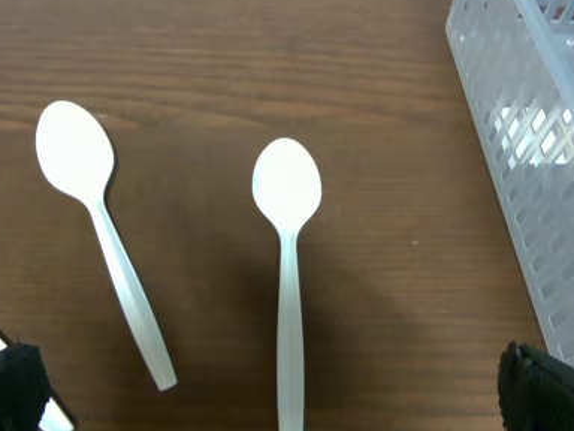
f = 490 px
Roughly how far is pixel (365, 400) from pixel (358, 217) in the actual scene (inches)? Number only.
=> 3.6
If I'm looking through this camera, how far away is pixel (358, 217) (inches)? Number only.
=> 10.2
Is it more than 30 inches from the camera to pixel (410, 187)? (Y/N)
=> N
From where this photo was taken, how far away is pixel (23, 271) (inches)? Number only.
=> 9.0
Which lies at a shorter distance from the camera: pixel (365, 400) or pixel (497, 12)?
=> pixel (365, 400)
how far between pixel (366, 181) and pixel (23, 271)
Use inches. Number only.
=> 7.2
